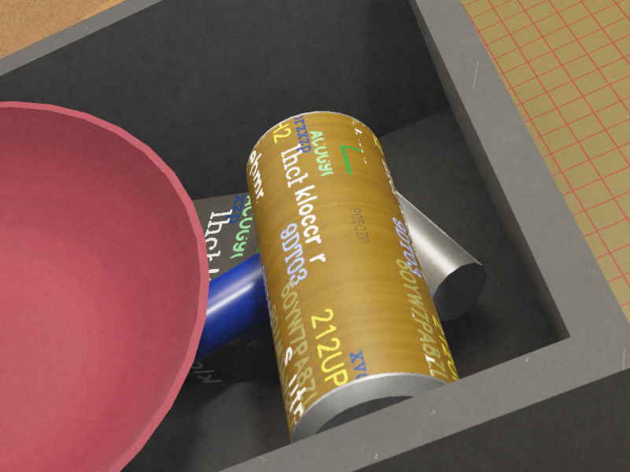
The camera is separated from the can at <340, 275> by 30.1 centimeters.
The can at <340, 275> and the spot at <148, 455> sit about 16.3 centimeters from each other.
The spot at <396, 90> sits 47.2 centimeters from the camera.
The difference in camera distance, the spot at <147, 214> minus the spot at <288, 319>, is 7.0 centimeters.
Given the spot at <556, 353> and the spot at <148, 455>, the farther one from the lens is the spot at <148, 455>.
In the real scene, the spot at <396, 90> and the spot at <219, 284> are separated by 14.5 centimeters, point to point.
The real-world distance between the spot at <105, 316> and the spot at <147, 214> is approximately 4.2 centimeters.
